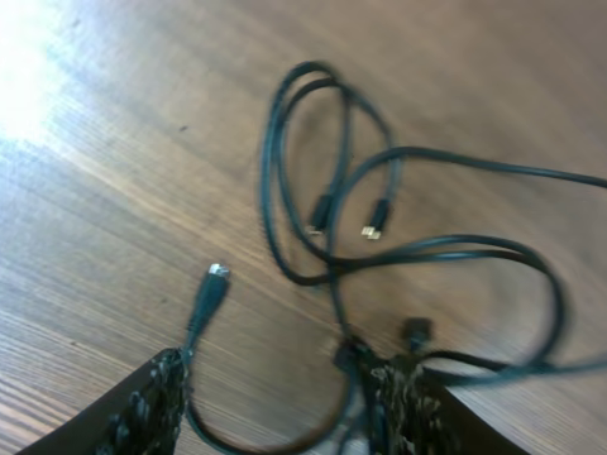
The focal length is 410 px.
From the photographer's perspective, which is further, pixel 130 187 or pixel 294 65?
pixel 294 65

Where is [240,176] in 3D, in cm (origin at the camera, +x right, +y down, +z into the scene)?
(-4.1, -3.3, 26.3)

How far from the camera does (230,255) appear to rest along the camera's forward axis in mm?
264

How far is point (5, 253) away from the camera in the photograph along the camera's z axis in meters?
0.227

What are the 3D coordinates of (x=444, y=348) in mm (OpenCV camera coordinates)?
(106, 91, 313)

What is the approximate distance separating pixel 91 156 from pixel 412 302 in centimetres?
23.6

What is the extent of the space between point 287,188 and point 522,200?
0.192 m

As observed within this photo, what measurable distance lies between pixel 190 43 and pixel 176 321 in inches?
6.82

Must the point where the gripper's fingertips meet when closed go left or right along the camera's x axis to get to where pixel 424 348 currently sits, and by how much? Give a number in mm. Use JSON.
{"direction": "right", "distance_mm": 94}

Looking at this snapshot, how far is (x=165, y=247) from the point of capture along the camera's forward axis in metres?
0.252

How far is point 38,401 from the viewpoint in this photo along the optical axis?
235 mm

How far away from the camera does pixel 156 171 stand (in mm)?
248

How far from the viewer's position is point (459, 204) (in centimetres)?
31.0

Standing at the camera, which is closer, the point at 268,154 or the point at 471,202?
the point at 268,154

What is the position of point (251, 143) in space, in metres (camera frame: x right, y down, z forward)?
(-0.034, -0.054, 0.264)

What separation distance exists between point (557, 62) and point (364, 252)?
0.723 ft

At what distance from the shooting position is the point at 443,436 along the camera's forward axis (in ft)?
0.208

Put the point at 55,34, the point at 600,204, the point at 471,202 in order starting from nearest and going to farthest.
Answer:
the point at 55,34
the point at 471,202
the point at 600,204

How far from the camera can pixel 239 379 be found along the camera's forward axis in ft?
0.883

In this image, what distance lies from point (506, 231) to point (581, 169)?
88 millimetres

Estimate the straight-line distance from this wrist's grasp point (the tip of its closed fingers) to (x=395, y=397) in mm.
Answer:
25

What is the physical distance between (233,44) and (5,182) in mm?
157

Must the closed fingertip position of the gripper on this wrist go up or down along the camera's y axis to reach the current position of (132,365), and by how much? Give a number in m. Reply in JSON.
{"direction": "down", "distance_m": 0.052}

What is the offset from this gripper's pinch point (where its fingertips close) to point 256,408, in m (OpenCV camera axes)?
(-0.028, 0.088, 0.178)

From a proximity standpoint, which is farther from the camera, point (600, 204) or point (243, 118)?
point (600, 204)

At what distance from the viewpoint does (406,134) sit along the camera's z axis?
0.295 m

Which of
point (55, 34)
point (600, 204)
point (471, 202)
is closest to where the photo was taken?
point (55, 34)
